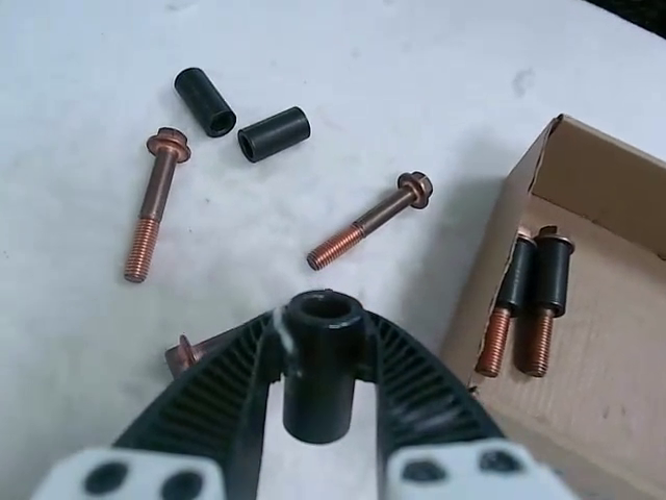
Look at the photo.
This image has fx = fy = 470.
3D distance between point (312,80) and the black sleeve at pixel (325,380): 8.3 in.
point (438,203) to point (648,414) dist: 5.6 in.
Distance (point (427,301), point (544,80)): 7.9 in.
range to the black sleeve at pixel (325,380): 4.7 in.
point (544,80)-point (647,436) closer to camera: Point (647,436).
